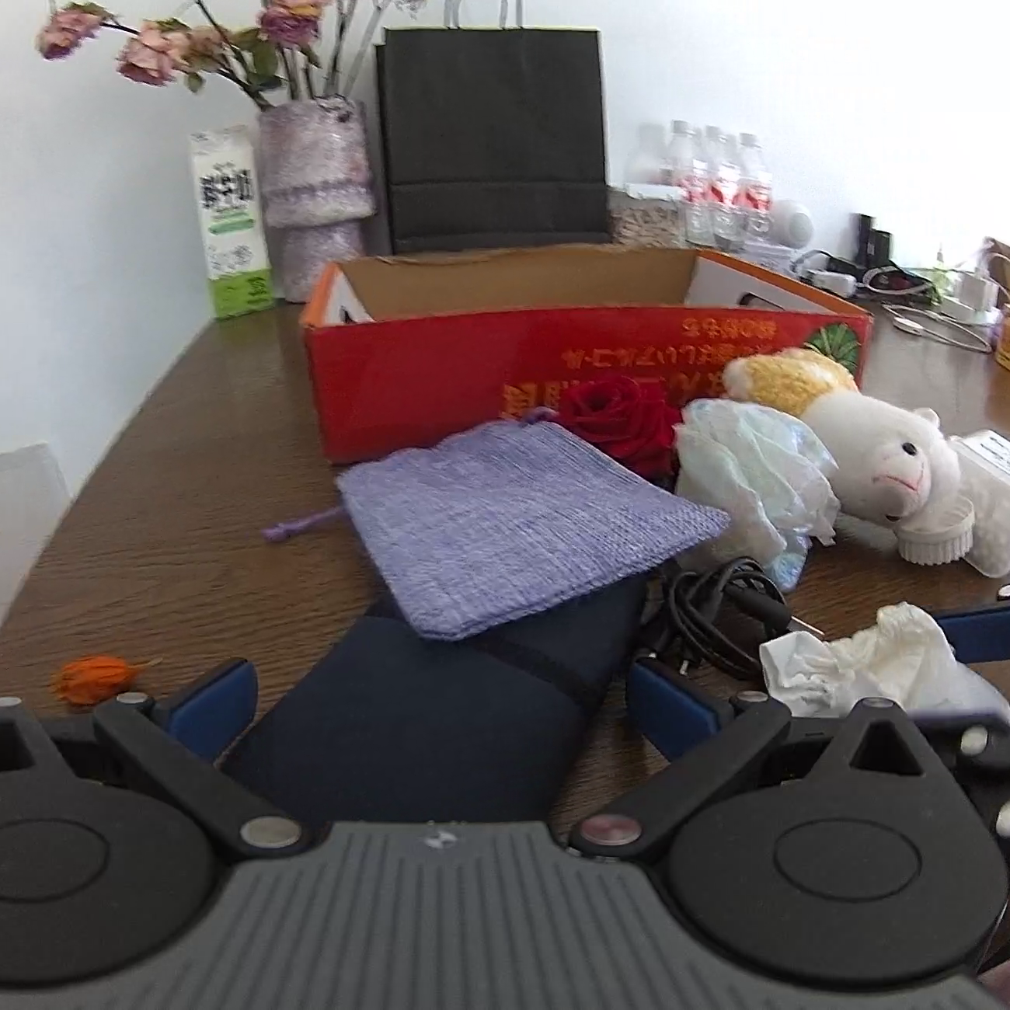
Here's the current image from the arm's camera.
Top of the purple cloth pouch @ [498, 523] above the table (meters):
0.041
